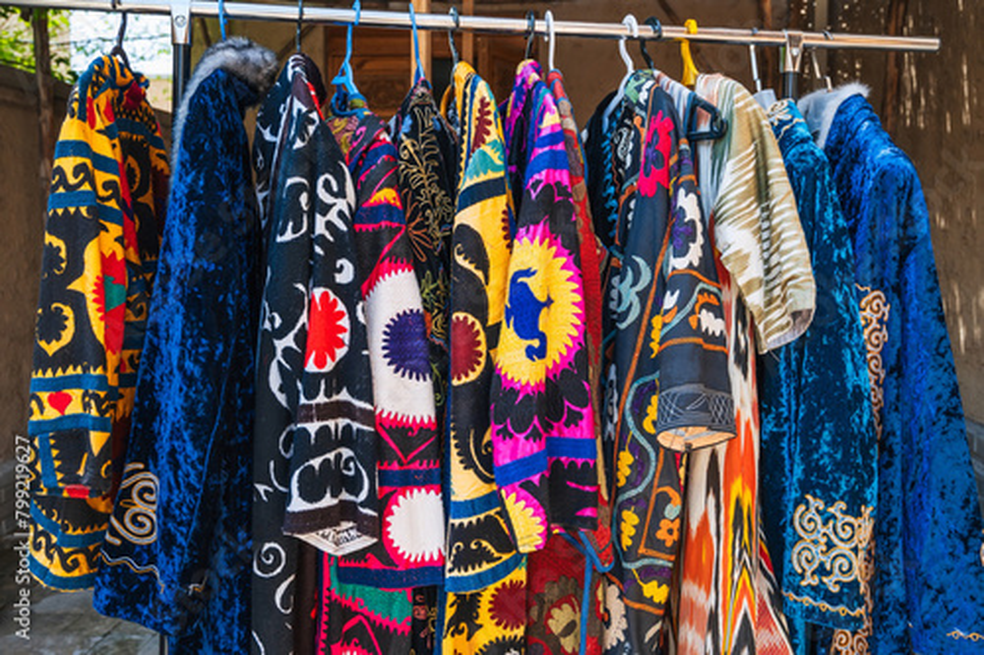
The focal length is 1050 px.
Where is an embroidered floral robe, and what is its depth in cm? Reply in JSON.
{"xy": [93, 317], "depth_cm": 156.5}
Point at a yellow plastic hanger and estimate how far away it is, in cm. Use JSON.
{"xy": [687, 56], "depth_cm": 184.8}
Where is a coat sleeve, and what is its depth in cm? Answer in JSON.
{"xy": [762, 229], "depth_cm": 161.2}
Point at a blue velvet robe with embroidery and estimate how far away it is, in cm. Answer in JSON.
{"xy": [819, 416], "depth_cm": 162.6}
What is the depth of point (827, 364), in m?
1.63
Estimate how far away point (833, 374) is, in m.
1.63
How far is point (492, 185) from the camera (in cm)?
158.2
